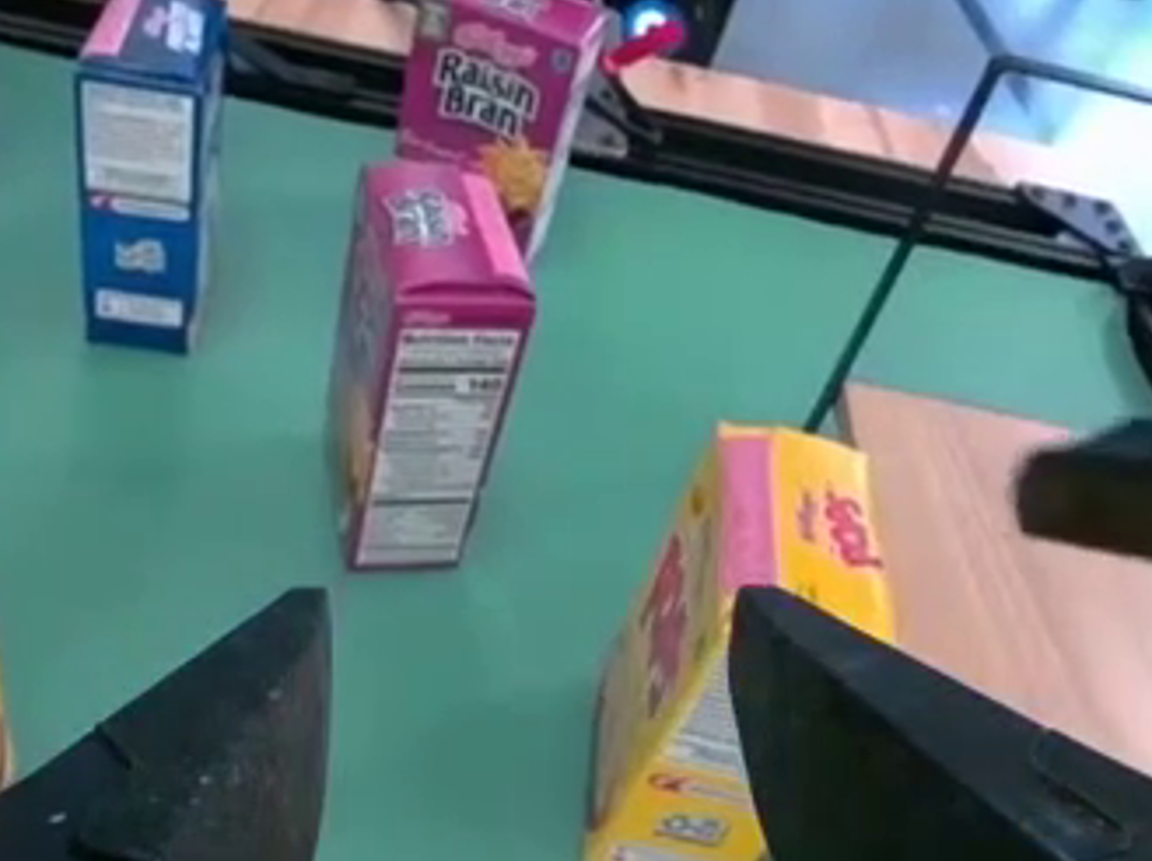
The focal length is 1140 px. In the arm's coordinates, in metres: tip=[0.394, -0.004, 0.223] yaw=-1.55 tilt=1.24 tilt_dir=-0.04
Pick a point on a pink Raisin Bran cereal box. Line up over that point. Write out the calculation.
Pink Raisin Bran cereal box: pixel (509, 36)
Going straight down, the gripper lands: below the image
Gap right in the image ≈ 0.025 m
Gap up in the image ≈ 0.401 m
Image right, in the arm's axes = (cos(yaw), sin(yaw)) = (cos(-1.55), sin(-1.55)) = (0.021, -1.000)
Image up, in the arm's axes = (-sin(yaw), cos(yaw)) = (1.000, 0.021)
Move = gap right × image right + gap up × image up = 0.025 × (0.021, -1.000) + 0.401 × (1.000, 0.021) = (0.402, -0.017) m
New position = tip + move = (0.394, -0.004) + (0.402, -0.017) = (0.796, -0.021) m
Distance to move = √(0.402² + (-0.017)²) = 0.402 m
Lined up before moving (within 0.02 m)? 0.402 ≥ 0.02, so no
